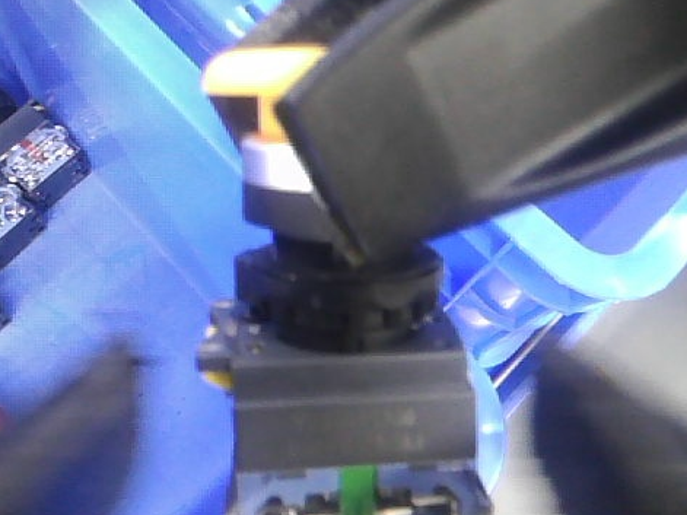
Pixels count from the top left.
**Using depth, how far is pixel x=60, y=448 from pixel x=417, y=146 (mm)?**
53 millimetres

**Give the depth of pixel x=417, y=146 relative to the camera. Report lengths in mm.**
74 millimetres

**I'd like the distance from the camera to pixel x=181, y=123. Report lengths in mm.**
235 millimetres

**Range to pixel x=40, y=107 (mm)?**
359 millimetres

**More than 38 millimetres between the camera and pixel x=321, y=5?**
yes

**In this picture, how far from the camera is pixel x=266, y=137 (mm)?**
90 millimetres

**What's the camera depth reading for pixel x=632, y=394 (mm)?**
93 millimetres

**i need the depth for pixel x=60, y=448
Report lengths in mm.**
83 millimetres

